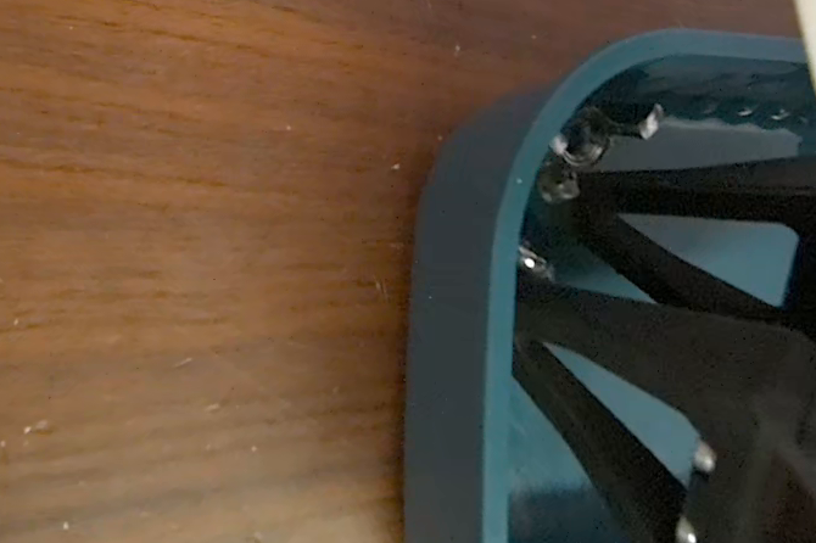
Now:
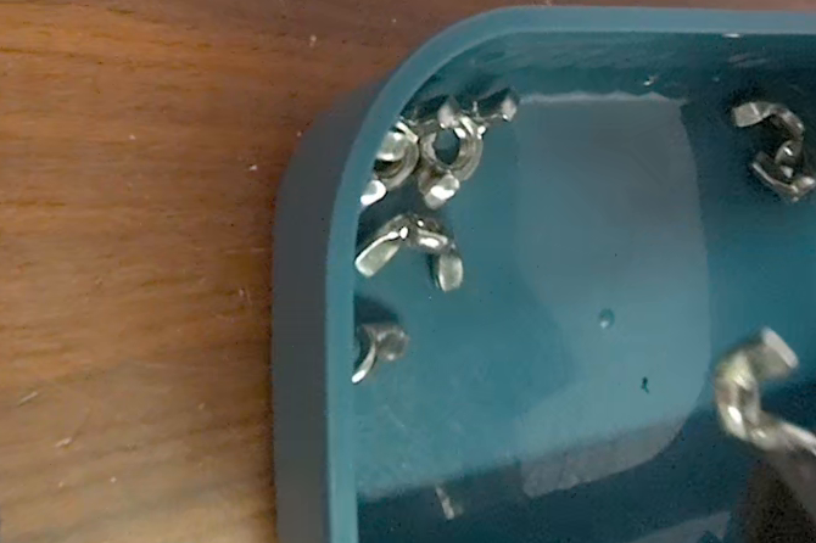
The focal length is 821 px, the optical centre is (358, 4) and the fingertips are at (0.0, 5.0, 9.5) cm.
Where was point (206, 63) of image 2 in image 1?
[358, 64]
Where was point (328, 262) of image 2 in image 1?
[499, 258]
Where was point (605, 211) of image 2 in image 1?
[736, 242]
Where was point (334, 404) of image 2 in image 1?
[491, 392]
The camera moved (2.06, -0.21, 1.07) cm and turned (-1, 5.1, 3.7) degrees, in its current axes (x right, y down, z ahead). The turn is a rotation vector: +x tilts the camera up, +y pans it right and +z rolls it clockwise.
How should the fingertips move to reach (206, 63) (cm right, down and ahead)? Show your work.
Match in image 1: (358, 64)
Lens distortion: small
With the camera's turn undone = (358, 64) rotated by (1, -5.1, -3.7) degrees = (288, 52)
Shift in x = 288 - 206 = 82 px
Pixels from centre = 288 - 358 = -70 px
Depth = (focal length * move right - pixels from centre * move ahead) / shift = (821 * 2.06 - (-70) * 1.07) / 82 = (1691.26 - (-74.9)) / 82 = 1766.16 / 82 = 21.5 cm
Right of the camera = (x - centre x) * depth / focal length = (206 - 358) * 21.5 / 821 = -4.0 cm
Down from the camera = (y - centre y) * depth / focal length = (63 - 4) * 21.5 / 821 = 1.5 cm
From the fingertips = (right, down, depth) - fingertips = (-4.0, 1.5, 21.5) - (0.0, 5.0, 9.5) = (-4.0, -3.5, 12.0) cm
Between the fingers? no
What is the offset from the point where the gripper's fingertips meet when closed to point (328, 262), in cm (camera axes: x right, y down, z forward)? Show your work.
Match in image 1: (499, 258)
Lens distortion: small
With the camera's turn undone = (499, 258) rotated by (1, -5.1, -3.7) degrees = (440, 232)
Shift in x = 440 - 328 = 112 px
Pixels from centre = 440 - 358 = 82 px
Depth = (focal length * move right - pixels from centre * move ahead) / shift = (821 * 2.06 - 82 * 1.07) / 112 = (1691.26 - 87.74) / 112 = 1603.52 / 112 = 14.3 cm
Right of the camera: about -0.5 cm
Down from the camera: about 4.2 cm
From the fingertips = (right, down, depth) - fingertips = (-0.5, 4.2, 14.3) - (0.0, 5.0, 9.5) = (-0.5, -0.8, 4.8) cm
Between the fingers? no
